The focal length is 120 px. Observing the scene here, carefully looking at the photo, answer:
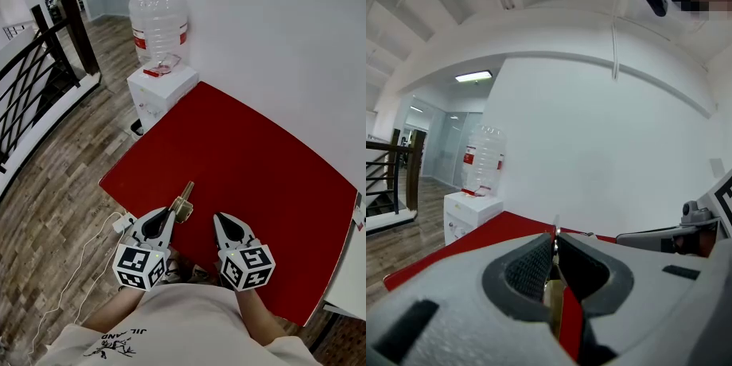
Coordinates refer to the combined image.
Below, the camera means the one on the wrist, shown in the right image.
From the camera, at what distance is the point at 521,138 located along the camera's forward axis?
0.838 meters

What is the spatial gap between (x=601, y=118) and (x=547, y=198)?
0.702 m

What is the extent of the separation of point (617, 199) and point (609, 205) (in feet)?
0.238

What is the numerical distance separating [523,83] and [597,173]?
945 millimetres

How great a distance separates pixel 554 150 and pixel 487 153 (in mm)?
435

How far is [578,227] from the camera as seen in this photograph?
0.816m

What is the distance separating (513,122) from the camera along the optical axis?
841mm

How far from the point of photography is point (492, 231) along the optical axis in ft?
1.982

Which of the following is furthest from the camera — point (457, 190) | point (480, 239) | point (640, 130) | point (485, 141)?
point (457, 190)

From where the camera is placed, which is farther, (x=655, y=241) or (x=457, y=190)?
(x=457, y=190)

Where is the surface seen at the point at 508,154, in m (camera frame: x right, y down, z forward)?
(-0.307, -0.209, 0.858)

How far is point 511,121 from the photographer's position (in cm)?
84.3

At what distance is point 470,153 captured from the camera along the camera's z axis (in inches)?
24.58

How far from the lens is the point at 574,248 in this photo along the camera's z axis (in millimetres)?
84

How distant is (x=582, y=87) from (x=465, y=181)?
107.1cm

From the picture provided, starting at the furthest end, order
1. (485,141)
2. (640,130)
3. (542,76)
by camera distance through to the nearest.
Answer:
(542,76) > (640,130) > (485,141)

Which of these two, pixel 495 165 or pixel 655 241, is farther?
pixel 495 165

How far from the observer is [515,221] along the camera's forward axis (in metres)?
0.779

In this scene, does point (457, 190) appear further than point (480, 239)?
Yes

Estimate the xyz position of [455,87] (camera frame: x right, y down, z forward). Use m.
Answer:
(-3.344, -3.274, 2.875)

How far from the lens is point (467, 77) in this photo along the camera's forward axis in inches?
80.49

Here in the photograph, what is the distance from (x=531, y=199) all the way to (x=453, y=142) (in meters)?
4.067

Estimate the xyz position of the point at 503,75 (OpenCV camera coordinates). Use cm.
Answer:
(-43.8, -98.8, 84.1)
